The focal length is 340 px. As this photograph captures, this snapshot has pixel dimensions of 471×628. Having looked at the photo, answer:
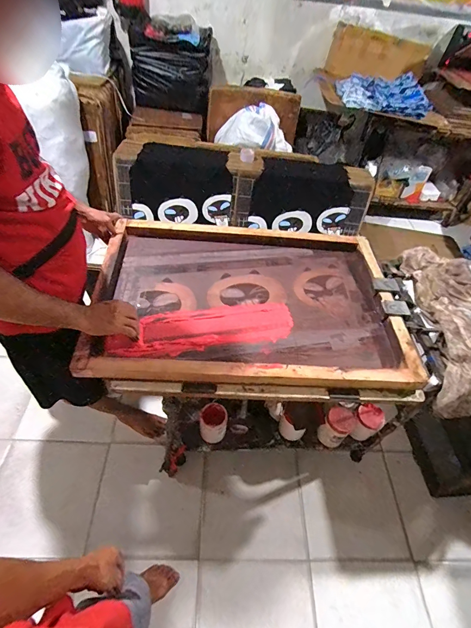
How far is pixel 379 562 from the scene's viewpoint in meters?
1.258

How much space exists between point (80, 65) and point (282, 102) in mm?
1288

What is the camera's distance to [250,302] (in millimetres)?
1004

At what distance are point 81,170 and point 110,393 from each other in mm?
1733

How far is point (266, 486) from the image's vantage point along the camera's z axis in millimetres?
1375

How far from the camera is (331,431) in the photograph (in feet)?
4.178

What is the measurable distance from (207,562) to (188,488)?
25.5cm

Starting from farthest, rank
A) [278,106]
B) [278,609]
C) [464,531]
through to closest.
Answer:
[278,106] → [464,531] → [278,609]

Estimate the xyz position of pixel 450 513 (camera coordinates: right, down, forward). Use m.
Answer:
(0.903, 0.841, 1.410)

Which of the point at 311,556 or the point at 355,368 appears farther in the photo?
the point at 311,556

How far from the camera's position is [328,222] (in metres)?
2.109

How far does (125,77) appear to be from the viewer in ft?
7.706

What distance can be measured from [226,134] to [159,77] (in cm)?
65.8

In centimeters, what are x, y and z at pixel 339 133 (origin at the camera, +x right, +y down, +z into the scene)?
(67.4, -117.7, 218.1)

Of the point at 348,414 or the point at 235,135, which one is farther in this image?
the point at 235,135

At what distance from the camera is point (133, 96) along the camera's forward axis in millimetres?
2432

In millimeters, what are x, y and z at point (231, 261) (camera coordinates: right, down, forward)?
(-12, -175, 1115)

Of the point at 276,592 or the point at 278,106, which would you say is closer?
the point at 276,592

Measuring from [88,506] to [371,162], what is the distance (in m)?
2.614

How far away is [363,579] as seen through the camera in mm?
1214

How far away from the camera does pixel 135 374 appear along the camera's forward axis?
795mm

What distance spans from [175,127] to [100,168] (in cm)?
59.3

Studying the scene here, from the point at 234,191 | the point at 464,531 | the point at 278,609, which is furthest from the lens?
the point at 234,191
